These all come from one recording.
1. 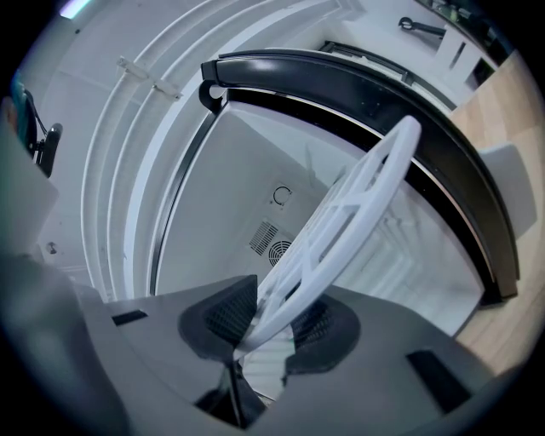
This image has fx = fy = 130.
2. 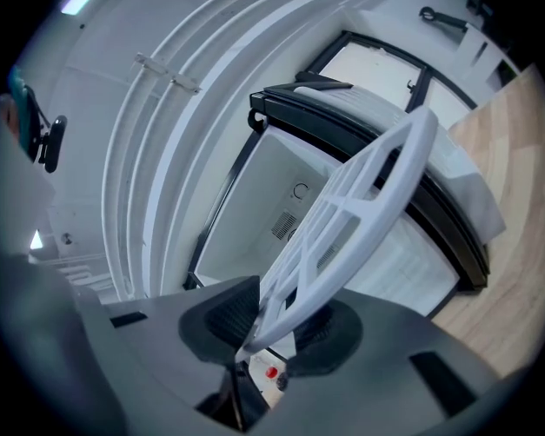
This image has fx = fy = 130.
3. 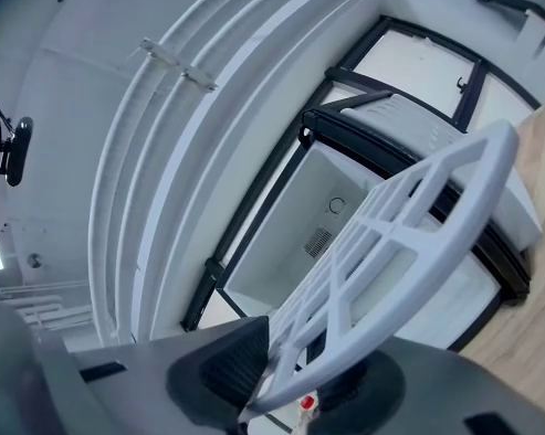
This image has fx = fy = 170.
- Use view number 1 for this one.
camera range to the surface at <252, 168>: 22.3 cm
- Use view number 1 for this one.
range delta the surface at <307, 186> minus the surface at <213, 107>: 16.0 cm
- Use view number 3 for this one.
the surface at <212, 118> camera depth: 90.2 cm
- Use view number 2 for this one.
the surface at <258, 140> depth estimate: 19.3 cm
